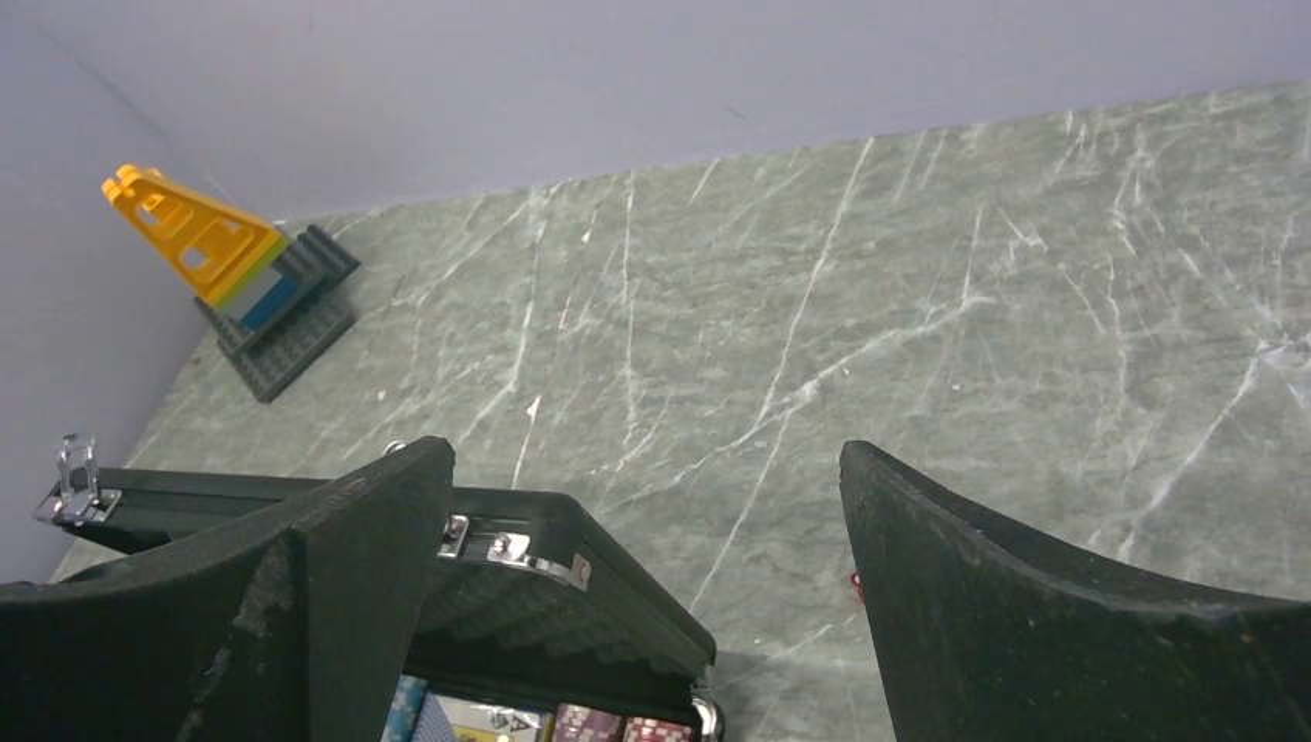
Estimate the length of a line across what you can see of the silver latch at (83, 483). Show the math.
Actual size ≈ 3.0 cm
Edge pixels: (59, 475), (119, 496)
Size in pixels = √((119 − 59)² + (496 − 475)²) = 64 px
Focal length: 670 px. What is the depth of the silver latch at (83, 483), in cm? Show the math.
Depth = focal length × actual size / size in pixels = 670 × 3.0 / 64 = 31.4 cm
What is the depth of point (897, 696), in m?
0.112
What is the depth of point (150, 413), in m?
0.787
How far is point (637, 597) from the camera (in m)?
0.283
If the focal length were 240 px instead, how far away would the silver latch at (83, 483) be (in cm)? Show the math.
Depth = focal length × actual size / size in pixels = 240 × 3.0 / 64 = 11.2 cm
